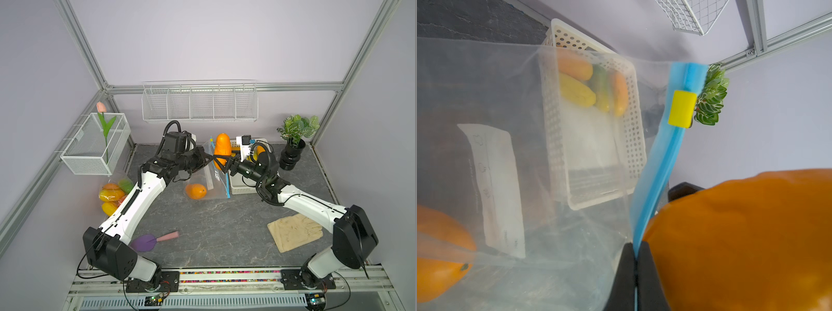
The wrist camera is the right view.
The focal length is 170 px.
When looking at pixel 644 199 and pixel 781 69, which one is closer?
pixel 644 199

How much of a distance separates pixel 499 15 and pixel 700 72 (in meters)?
0.426

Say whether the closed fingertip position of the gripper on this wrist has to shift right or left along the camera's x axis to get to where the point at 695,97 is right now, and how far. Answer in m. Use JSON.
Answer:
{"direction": "right", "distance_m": 0.035}

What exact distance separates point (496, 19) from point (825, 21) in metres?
0.845

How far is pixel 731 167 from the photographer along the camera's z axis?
64.8 cm

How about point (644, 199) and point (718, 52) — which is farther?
point (718, 52)

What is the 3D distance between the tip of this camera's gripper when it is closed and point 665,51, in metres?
0.632

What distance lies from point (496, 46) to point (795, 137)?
826 millimetres

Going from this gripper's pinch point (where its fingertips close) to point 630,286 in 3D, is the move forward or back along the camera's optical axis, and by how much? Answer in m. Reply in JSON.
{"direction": "back", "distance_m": 0.028}

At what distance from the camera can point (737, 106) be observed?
63.8cm

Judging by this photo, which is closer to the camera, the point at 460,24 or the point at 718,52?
the point at 460,24

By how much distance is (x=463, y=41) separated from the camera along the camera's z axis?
298 mm

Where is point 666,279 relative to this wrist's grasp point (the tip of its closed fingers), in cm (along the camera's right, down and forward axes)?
(1.6, 0.5, -1.4)

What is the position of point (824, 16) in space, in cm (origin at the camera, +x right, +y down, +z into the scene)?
(57.8, -37.6, 47.3)

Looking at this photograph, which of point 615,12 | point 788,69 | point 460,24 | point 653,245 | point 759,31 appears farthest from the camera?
point 788,69

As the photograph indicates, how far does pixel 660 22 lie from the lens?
469 millimetres

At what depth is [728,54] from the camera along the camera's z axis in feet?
2.028

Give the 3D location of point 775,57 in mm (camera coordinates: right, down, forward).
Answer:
(513, -312, 567)

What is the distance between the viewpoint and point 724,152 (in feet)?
2.171

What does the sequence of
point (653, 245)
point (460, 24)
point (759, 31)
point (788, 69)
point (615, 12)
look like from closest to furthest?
point (653, 245)
point (460, 24)
point (615, 12)
point (759, 31)
point (788, 69)

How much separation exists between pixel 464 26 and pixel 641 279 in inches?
17.04

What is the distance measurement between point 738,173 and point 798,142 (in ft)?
0.639

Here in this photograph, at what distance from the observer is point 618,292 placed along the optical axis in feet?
0.217

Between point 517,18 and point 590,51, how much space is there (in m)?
0.154

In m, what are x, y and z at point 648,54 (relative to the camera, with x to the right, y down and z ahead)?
(0.084, -0.321, 0.587)

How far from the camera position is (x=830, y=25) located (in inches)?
18.63

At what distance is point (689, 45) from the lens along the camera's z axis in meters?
0.560
